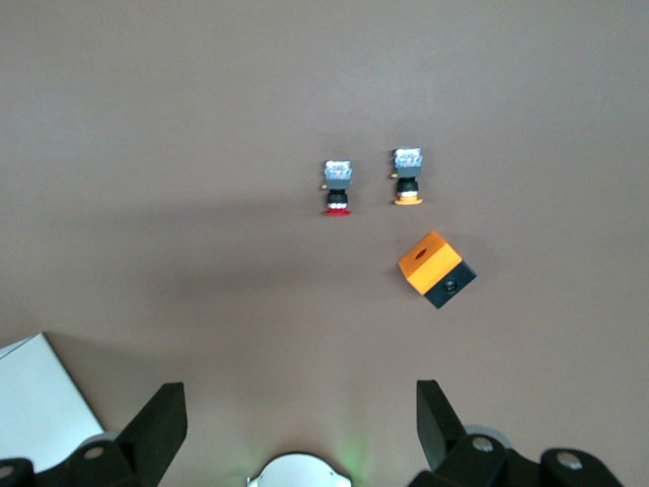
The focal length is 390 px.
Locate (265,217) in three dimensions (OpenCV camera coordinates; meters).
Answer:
(-0.091, -0.041, 0.582)

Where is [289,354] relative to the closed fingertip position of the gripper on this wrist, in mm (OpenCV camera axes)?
(-50, 120, 479)

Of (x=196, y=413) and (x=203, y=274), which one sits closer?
(x=203, y=274)

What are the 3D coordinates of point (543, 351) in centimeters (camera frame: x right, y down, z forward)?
(35.3, 17.4, 63.5)

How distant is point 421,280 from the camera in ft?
1.72

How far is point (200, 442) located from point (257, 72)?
0.62 metres

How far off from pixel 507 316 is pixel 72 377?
0.73 m

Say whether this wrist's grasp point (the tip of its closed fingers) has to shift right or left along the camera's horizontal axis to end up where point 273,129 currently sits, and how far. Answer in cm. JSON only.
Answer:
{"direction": "left", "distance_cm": 6.4}

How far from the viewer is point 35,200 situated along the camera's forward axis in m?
0.58

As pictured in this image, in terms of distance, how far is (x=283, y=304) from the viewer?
2.032ft

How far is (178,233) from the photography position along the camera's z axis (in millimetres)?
591

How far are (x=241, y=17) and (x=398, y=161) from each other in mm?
280

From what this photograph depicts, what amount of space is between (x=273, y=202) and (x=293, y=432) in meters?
0.41

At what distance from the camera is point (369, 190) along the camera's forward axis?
1.868 feet

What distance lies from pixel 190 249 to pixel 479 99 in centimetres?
46.9

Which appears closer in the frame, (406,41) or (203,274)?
(406,41)

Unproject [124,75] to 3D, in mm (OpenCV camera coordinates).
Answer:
(-278, -232, 533)

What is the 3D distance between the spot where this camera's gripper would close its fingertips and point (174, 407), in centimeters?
5.0

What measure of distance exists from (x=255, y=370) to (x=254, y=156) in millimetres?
348

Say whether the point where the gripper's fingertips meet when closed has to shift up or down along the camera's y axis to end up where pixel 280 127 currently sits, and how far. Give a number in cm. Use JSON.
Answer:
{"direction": "up", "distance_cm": 22.4}

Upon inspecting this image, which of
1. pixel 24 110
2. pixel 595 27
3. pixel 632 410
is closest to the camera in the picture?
pixel 595 27

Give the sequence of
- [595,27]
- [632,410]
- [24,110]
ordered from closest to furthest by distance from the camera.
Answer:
[595,27], [24,110], [632,410]

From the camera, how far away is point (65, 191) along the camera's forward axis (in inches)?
22.69

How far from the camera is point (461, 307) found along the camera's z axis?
616 mm

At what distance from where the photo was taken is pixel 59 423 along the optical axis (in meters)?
0.60

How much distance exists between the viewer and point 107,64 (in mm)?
529

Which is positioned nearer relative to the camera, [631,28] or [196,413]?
[631,28]
